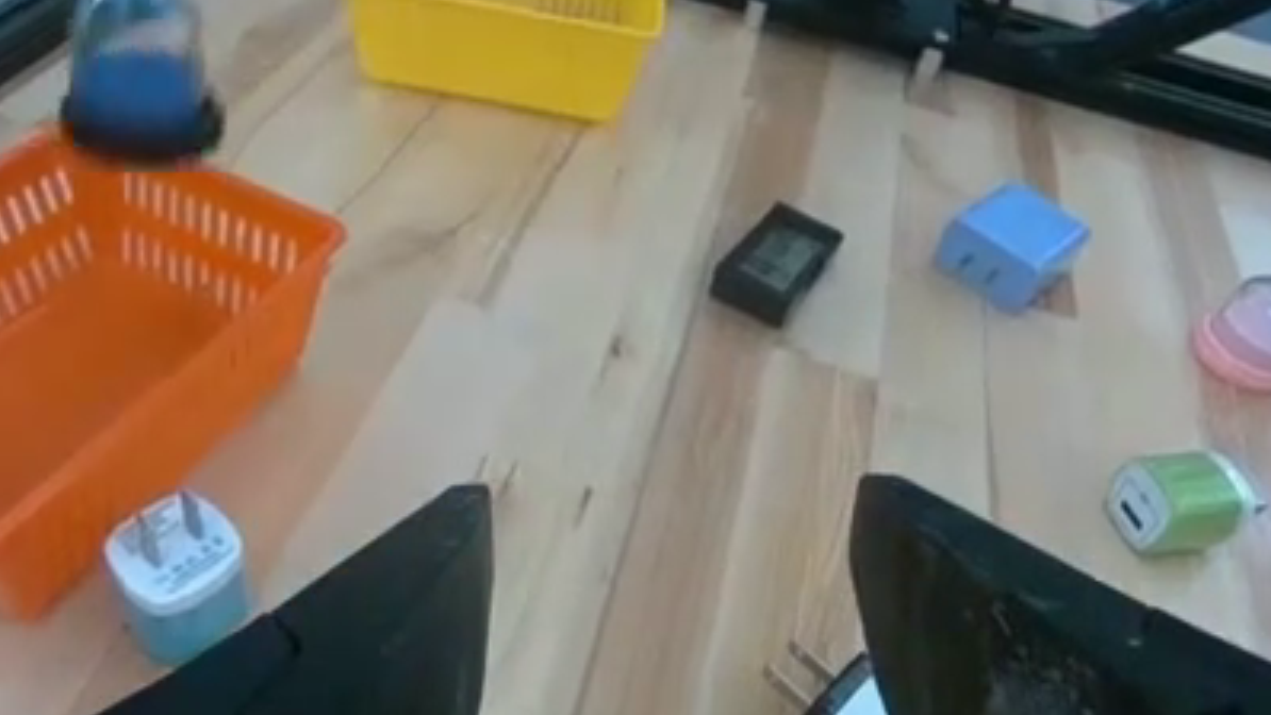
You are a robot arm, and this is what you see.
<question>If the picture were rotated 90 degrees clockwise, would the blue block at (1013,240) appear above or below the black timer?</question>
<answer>below</answer>
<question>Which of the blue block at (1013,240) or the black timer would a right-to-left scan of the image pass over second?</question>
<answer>the black timer</answer>
